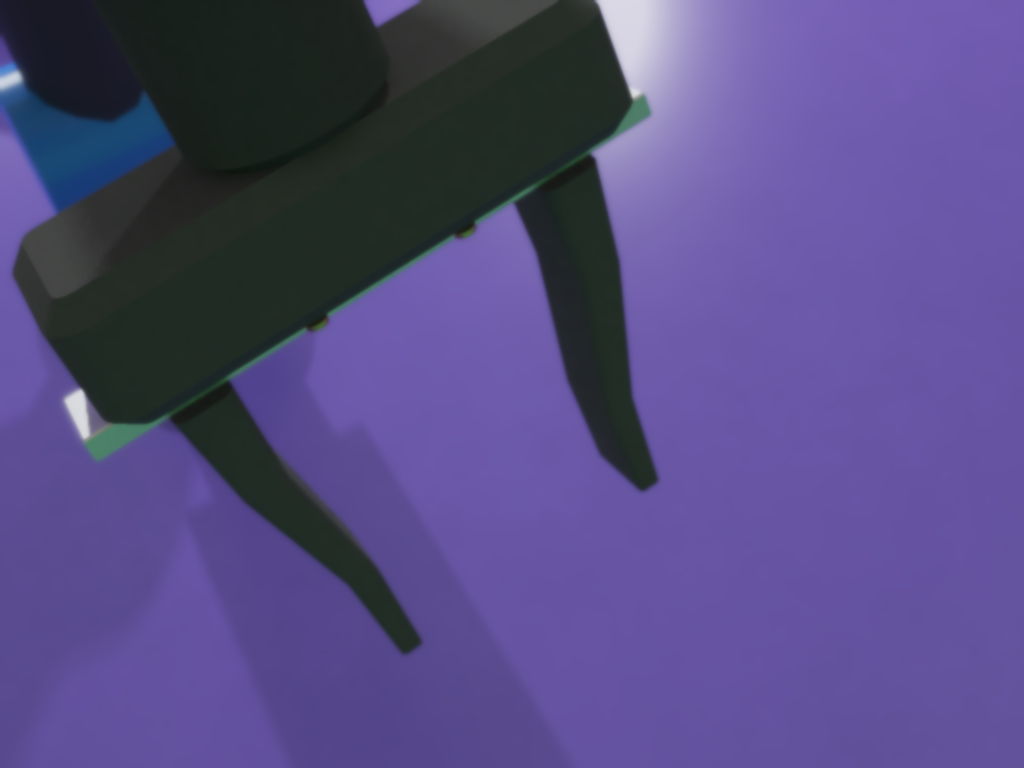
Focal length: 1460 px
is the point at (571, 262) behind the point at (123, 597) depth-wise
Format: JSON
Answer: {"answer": false}
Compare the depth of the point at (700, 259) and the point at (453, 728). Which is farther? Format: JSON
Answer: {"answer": "point at (700, 259)"}
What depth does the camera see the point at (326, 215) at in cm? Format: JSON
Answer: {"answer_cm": 26}
